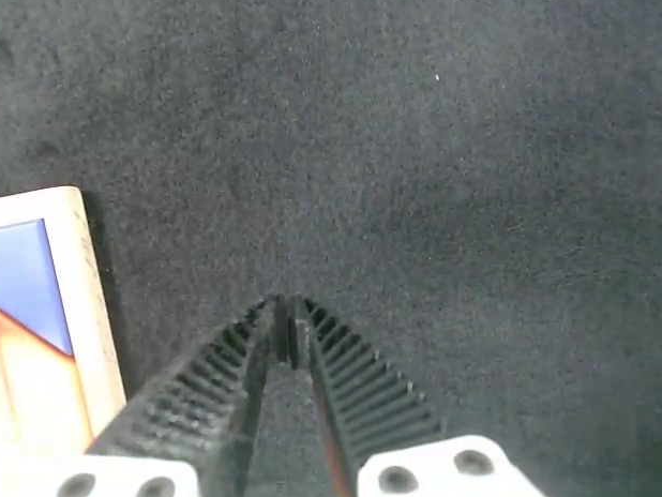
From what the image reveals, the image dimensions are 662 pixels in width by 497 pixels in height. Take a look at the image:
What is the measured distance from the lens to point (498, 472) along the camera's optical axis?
3.02 inches

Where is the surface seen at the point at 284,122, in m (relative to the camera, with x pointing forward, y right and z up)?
(0.166, -0.016, 0.043)

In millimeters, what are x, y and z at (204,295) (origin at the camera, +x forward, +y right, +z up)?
(172, -45, -16)

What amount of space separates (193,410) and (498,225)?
11.8 cm

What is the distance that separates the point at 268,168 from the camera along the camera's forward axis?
16.8 cm

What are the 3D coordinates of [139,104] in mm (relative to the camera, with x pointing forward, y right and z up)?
(167, -66, 50)

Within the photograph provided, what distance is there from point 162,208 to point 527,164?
0.13 m

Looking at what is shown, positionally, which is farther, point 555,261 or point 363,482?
point 555,261

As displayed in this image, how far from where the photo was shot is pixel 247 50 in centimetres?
16.5

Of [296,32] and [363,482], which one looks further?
[296,32]

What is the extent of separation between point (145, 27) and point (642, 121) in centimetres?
16.9

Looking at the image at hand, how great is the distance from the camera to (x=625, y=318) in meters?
0.17

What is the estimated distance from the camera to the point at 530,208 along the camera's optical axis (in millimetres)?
165

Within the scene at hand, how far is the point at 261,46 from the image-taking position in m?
0.17

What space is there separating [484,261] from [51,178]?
154 mm

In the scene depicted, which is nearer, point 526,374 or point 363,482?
point 363,482

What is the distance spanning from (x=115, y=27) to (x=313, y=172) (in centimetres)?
8.5

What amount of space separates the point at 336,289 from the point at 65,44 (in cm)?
12.7

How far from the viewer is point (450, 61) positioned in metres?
0.16

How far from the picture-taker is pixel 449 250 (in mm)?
167

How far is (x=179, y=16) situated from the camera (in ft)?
0.54
